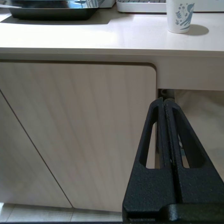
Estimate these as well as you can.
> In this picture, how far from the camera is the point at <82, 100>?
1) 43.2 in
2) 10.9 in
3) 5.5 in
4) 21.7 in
4
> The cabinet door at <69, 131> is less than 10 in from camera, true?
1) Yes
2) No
2
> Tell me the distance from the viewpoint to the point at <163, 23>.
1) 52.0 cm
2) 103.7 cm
1
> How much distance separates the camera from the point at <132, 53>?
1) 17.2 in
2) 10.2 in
1
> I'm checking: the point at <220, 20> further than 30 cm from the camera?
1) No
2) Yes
2
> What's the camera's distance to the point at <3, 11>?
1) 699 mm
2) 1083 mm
1
